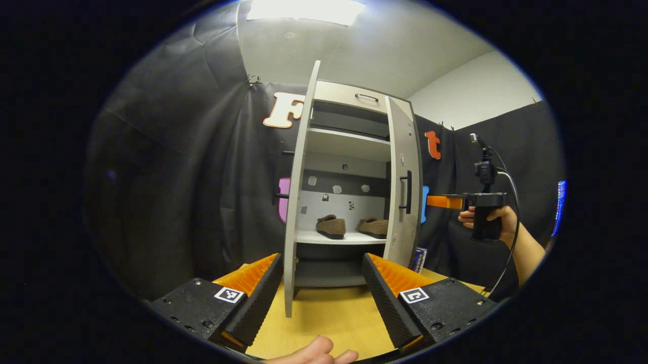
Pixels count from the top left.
Which is the more distant of the spot at (315, 154) and the spot at (212, 185)? -> The spot at (315, 154)
What depth does the camera see the spot at (213, 130) at? Round it. -> 23 inches
The spot at (258, 69) farther than the spot at (322, 162) by? Round it. -> 28 inches
